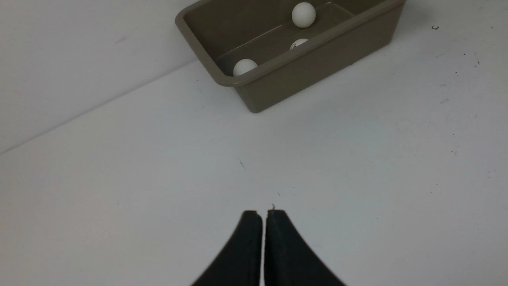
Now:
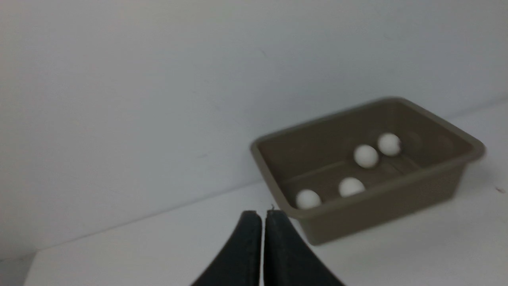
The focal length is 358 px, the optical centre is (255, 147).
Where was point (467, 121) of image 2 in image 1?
out of view
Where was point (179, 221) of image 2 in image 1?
[115, 117]
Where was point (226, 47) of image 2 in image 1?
out of view
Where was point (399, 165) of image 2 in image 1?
[337, 19]
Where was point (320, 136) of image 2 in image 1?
out of view
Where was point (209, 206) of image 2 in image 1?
[144, 96]
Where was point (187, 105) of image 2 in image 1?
out of view
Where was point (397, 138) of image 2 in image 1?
out of view
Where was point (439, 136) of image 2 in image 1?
out of view
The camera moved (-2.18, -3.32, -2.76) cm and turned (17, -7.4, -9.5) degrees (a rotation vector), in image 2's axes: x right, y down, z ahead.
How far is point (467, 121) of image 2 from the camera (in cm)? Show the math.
In image 1: out of view, so can't triangulate
Depth by eye ~ 73.1 cm
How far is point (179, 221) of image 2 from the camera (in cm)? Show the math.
In image 1: (115, 117)
Lens distortion: small
Without the rotation = (115, 117) rotated by (-17, 7.4, 9.5) degrees = (163, 205)
Parallax in x = 163 - 179 = -16 px
Pixels from centre = 163 - 255 = -92 px
Depth = (focal length * move right - pixels from centre * move ahead) / parallax = (358 * (-2.18) - (-92) * (-2.76)) / (-16) = (-780.44 - 253.92) / (-16) = -1034.36 / (-16) = 64.6 cm
